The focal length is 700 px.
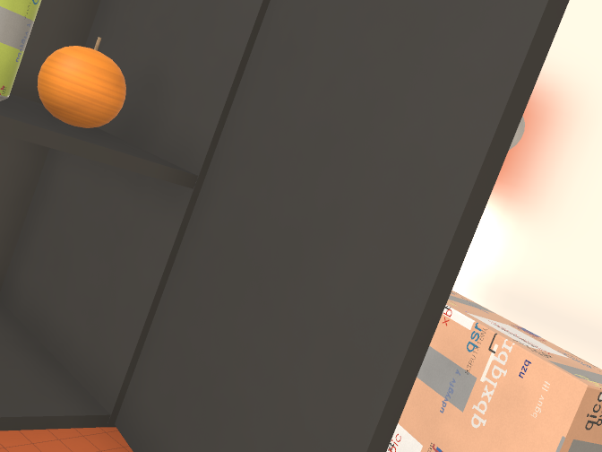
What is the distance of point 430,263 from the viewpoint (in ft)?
1.09

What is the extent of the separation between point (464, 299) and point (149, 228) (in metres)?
0.24

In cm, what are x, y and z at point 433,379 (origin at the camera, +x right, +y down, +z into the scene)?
(7.2, 8.3, 37.9)

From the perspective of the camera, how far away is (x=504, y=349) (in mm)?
343

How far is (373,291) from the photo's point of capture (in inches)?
14.05

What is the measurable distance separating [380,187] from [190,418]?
0.20m

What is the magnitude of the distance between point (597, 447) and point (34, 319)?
0.48 m

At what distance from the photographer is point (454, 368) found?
368 millimetres

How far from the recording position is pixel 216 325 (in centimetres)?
45.6

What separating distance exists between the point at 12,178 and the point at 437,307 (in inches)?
18.26

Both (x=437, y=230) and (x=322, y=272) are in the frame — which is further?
(x=322, y=272)

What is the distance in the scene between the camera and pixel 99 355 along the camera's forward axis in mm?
548

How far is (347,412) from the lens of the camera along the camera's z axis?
0.35 metres

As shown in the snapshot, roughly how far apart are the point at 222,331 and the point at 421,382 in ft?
0.44

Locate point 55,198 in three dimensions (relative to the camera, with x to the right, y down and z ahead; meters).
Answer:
(-0.223, -0.025, 0.637)

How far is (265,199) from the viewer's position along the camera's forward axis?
0.45 meters

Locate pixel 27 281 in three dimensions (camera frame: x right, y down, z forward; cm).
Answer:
(-25.2, 5.1, 64.4)

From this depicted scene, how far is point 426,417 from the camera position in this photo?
1.231 ft

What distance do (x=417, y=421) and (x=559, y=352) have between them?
0.278 feet
